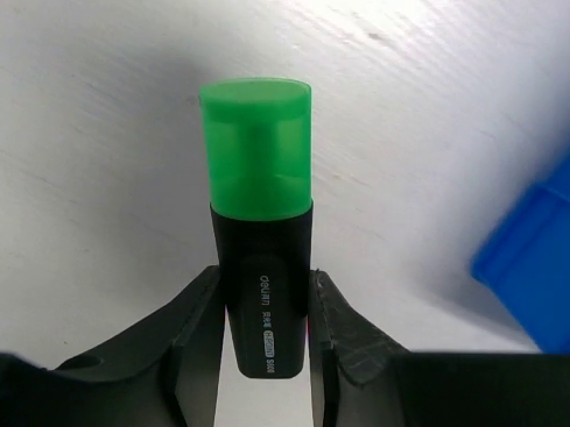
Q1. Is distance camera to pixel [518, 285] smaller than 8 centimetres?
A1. no

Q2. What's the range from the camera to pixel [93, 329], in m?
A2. 0.224 metres

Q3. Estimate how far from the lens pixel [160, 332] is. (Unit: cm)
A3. 9.2 centimetres

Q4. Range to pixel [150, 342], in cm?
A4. 8.6 centimetres

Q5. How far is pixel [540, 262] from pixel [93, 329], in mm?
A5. 208 millimetres

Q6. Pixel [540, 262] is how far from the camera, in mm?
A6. 189 millimetres

